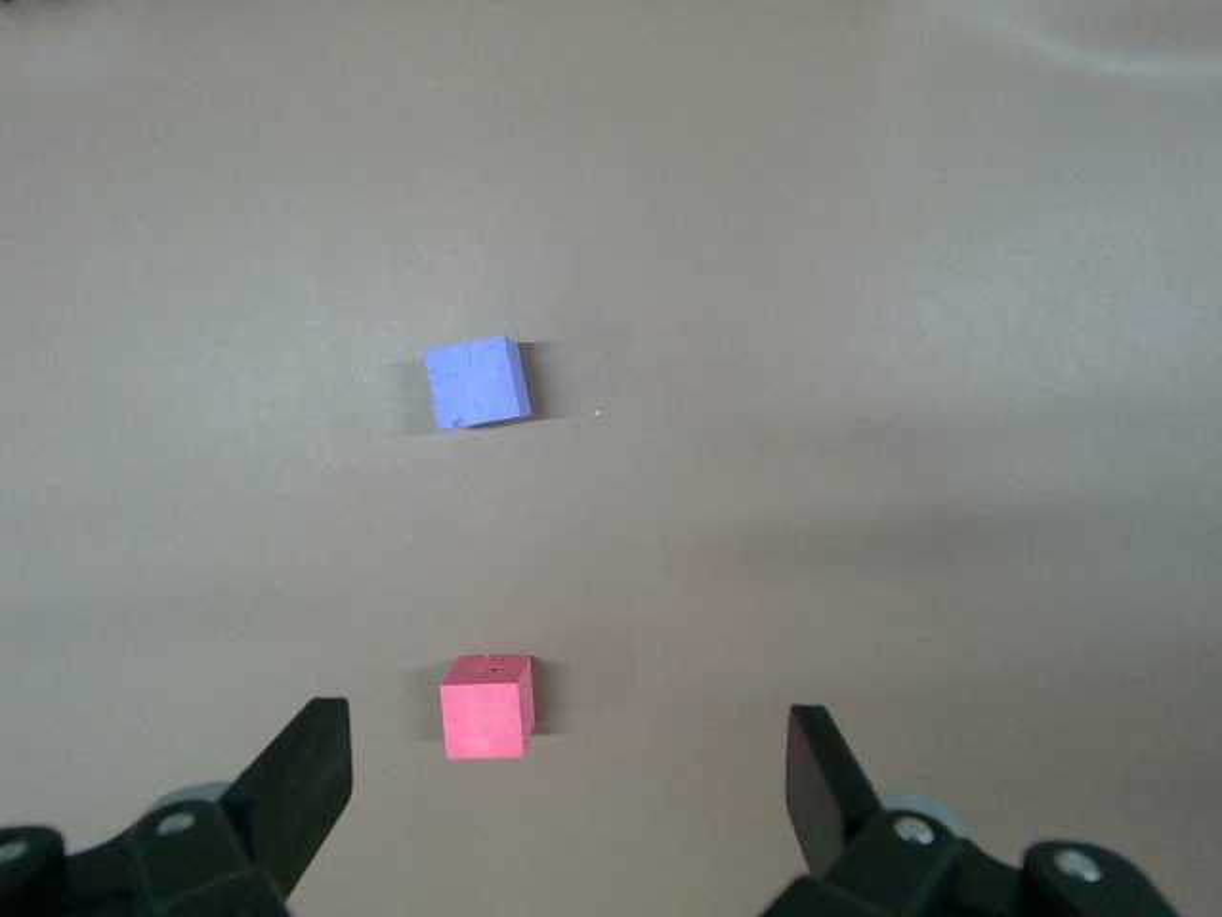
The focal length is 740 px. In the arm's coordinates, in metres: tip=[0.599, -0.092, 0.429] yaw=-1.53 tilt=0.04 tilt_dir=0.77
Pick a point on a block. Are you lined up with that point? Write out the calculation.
Block: pixel (485, 688)
Going straight down, the gripper lands at: (620, 513)
Offset right in the image ≈ -0.102 m
Offset up in the image ≈ -0.124 m
Image right, in the arm's axes = (cos(yaw), sin(yaw)) = (cos(-1.53), sin(-1.53)) = (0.041, -0.999)
Image up, in the arm's axes = (-sin(yaw), cos(yaw)) = (0.999, 0.041)
Move = offset right × image right + offset up × image up = -0.102 × (0.041, -0.999) + (-0.124) × (0.999, 0.041) = (-0.128, 0.097) m
Target = tip + move = (0.599, -0.092) + (-0.128, 0.097) = (0.471, 0.005) m
Distance to move = √((-0.128)² + 0.097²) = 0.161 m
Lined up (within 0.02 m)? 0.161 ≥ 0.02, so no
